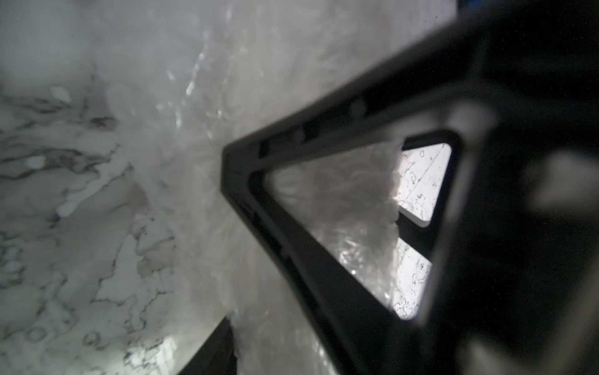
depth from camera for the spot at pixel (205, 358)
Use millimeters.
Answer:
63 millimeters
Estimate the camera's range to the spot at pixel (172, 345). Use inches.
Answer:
3.8 inches
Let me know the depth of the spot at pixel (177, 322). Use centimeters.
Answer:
9.5 centimeters
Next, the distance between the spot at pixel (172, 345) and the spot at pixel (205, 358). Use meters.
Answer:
0.048 meters
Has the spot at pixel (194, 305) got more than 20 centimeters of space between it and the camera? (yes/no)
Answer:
no
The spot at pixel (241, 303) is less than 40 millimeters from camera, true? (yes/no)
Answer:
no
